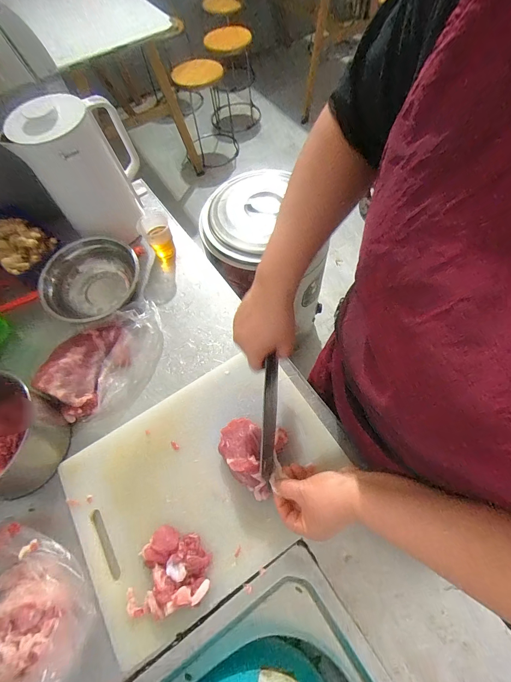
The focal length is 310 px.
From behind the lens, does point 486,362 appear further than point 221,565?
No

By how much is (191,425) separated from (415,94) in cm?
46.4

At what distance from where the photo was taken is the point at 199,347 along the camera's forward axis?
0.576 m

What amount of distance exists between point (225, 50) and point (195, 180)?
80.4 cm

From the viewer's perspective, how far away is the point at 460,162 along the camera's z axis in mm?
165

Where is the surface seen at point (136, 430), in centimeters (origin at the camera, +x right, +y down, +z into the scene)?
(-19.1, 14.4, 50.4)

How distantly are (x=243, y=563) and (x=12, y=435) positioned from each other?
39.4 cm

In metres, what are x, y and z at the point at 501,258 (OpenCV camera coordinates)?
(0.121, -0.040, 0.153)

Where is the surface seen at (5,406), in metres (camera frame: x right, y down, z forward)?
(-0.383, 0.100, 0.481)

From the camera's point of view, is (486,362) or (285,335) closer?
(486,362)

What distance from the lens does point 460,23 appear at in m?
0.155

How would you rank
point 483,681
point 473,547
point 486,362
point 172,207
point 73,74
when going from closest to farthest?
1. point 486,362
2. point 473,547
3. point 483,681
4. point 73,74
5. point 172,207

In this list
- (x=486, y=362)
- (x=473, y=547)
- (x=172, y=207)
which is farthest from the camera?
(x=172, y=207)

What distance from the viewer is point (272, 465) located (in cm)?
43.9

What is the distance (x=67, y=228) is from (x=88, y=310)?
246mm

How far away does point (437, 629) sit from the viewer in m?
0.383

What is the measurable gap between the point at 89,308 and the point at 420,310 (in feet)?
2.005

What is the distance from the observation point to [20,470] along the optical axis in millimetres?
459

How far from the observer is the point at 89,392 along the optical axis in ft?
1.757

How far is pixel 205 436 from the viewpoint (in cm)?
49.0

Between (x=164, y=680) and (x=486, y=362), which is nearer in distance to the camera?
(x=486, y=362)

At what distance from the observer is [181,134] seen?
8.044ft

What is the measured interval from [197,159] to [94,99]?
1.767 meters
